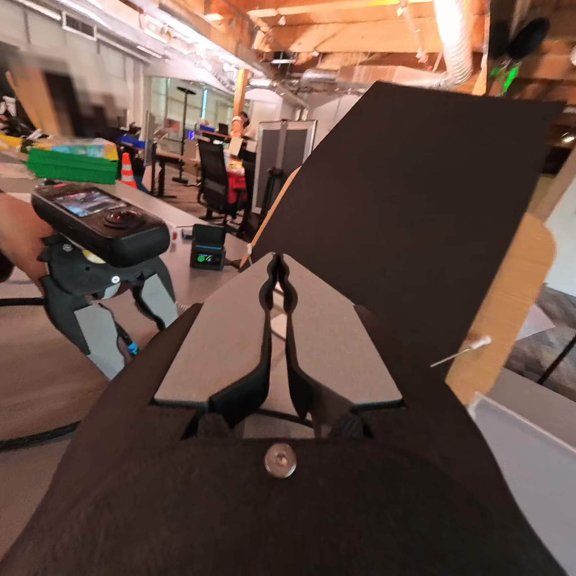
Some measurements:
sensor-to-point column 84, row 234 distance: 15.9 cm
point column 225, row 207 range from camera: 264.1 cm
farther of point column 549, row 310 and point column 218, row 327: point column 549, row 310
